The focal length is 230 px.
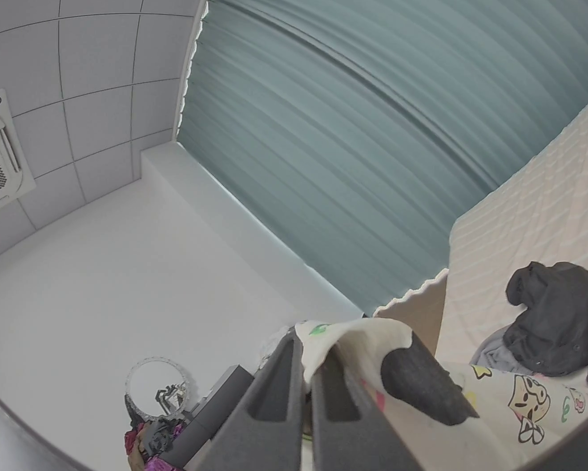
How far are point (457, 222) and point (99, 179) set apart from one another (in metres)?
3.076

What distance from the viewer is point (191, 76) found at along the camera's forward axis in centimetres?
181.7

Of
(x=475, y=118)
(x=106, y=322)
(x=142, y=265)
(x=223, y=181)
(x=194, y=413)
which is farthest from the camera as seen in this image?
(x=223, y=181)

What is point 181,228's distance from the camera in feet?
7.559

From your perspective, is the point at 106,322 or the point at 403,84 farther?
the point at 106,322

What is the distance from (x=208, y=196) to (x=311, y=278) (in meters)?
1.309

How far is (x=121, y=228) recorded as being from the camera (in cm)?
201.2

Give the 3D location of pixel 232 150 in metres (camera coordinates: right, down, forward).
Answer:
(-0.585, -0.793, 2.037)

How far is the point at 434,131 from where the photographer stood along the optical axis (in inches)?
43.34

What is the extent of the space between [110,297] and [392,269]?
2.407 m

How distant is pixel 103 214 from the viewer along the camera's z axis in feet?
6.512

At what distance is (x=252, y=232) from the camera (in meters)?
2.230

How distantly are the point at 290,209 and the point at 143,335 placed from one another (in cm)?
165.5

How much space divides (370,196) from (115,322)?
2.258m

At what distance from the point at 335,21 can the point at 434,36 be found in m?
0.592

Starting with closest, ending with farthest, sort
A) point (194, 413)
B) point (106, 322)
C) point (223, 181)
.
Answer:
point (194, 413)
point (106, 322)
point (223, 181)

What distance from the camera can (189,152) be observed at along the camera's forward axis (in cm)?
241.1

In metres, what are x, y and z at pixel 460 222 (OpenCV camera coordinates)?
(0.919, -0.056, 1.098)

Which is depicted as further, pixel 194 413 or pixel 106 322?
pixel 106 322

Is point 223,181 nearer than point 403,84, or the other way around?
point 403,84

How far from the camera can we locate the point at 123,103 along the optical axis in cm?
154.4

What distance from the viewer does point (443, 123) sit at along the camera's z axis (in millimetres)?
1065

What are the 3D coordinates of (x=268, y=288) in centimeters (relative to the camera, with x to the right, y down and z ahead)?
(-22.3, 46.9, 203.3)
